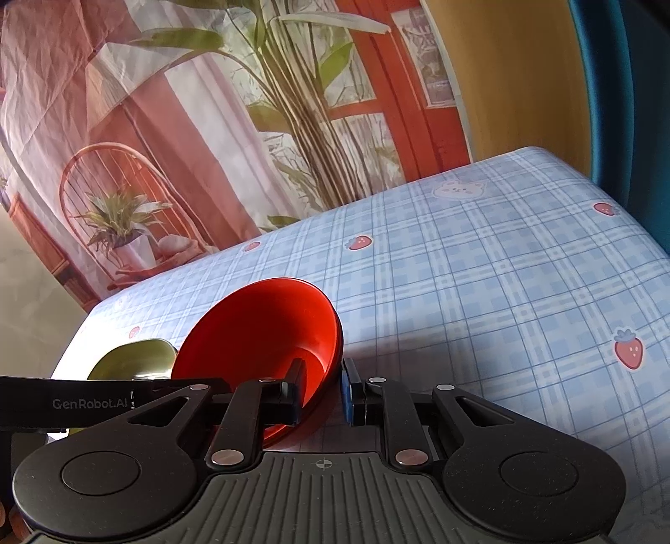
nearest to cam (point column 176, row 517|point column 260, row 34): point column 176, row 517
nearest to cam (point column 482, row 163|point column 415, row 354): point column 415, row 354
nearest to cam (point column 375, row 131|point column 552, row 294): point column 552, row 294
